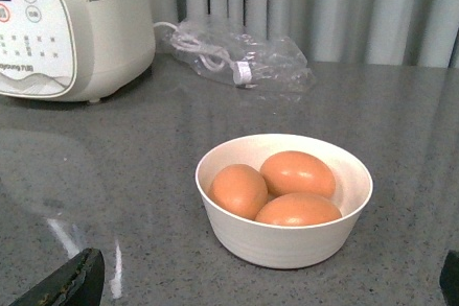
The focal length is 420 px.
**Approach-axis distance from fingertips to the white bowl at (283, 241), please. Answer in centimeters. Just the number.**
11.6

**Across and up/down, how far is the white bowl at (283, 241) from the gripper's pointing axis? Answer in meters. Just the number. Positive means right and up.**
0.022, -0.090

